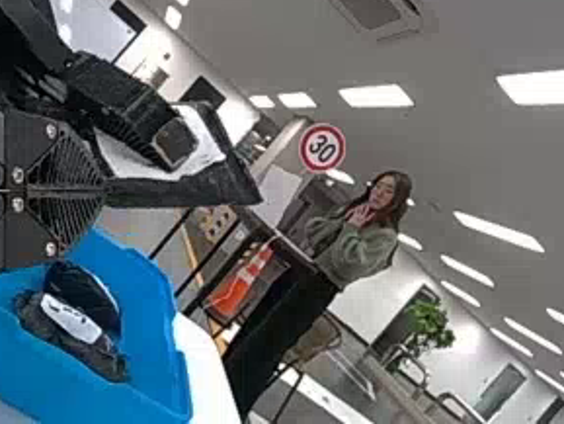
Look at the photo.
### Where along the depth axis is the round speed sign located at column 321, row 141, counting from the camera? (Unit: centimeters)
371 cm

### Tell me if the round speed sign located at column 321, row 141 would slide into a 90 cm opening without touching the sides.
yes

